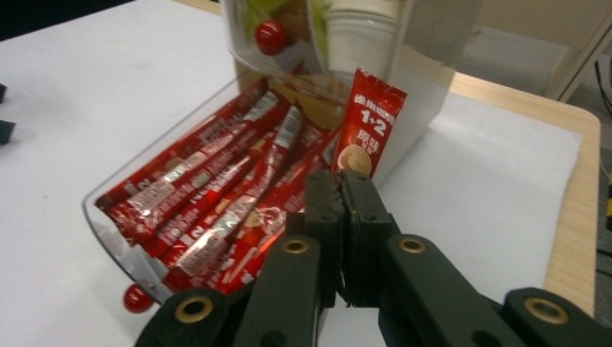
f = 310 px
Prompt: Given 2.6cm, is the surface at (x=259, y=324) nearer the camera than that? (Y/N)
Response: N

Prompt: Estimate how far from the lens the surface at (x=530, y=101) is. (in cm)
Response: Somewhere near 39.5cm.

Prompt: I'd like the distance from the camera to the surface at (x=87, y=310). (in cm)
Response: 20.2cm.

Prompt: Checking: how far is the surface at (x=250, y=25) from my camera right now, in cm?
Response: Close to 19.6cm.

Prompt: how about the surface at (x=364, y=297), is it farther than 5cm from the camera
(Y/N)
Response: Y

